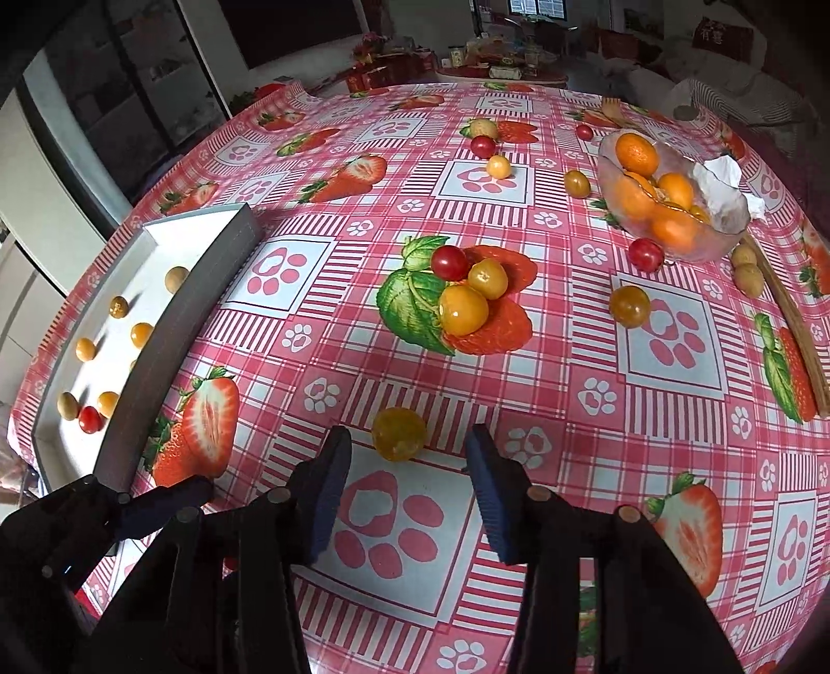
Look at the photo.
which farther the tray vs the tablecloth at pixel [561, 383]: The tray
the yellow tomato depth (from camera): 0.118 m
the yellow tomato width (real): 0.021 m
